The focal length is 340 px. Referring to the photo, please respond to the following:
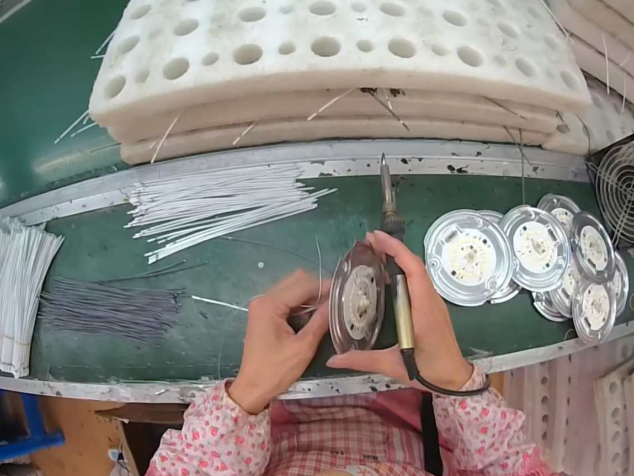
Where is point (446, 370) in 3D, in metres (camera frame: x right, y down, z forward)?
(0.109, 0.112, 0.259)

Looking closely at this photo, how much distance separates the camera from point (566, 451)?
0.604 metres

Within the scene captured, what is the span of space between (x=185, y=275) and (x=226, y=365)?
0.106 metres

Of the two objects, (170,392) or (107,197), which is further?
(107,197)

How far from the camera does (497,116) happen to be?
1.132 ft

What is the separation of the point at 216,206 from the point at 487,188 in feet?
1.058

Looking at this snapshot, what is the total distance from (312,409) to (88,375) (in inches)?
11.84

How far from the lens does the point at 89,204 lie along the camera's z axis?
368mm

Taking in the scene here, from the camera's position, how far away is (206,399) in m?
0.279

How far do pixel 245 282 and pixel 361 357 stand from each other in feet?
0.502

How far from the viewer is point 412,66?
0.885ft

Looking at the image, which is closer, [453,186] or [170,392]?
[170,392]

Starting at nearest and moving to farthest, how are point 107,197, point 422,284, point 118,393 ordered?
point 422,284 → point 118,393 → point 107,197

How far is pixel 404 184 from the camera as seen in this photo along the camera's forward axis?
377 millimetres

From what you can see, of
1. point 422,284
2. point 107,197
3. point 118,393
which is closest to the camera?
point 422,284

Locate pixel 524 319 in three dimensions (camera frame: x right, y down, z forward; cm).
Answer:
(24.9, 9.5, 34.4)

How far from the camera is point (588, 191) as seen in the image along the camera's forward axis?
38.8cm

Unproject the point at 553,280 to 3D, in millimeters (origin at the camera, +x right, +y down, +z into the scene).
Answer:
(287, 46, 339)

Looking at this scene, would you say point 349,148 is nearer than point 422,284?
No

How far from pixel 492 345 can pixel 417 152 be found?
245mm

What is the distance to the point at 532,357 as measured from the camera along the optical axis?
1.089ft

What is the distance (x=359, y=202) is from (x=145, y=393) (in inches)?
12.74

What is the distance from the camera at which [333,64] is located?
0.266 meters
